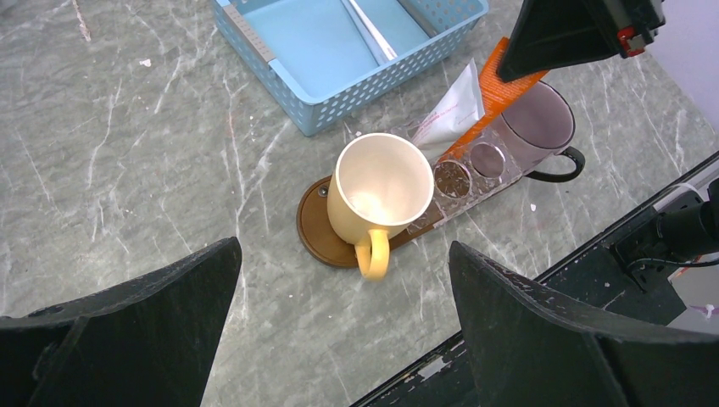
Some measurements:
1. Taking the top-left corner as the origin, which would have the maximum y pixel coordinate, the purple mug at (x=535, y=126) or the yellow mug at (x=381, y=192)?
The yellow mug.
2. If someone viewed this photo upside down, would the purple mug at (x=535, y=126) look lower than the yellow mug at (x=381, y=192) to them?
Yes.
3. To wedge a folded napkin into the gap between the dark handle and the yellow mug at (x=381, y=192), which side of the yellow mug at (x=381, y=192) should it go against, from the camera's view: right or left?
Right.
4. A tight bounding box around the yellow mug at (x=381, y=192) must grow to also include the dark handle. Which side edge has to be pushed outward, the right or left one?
Right.
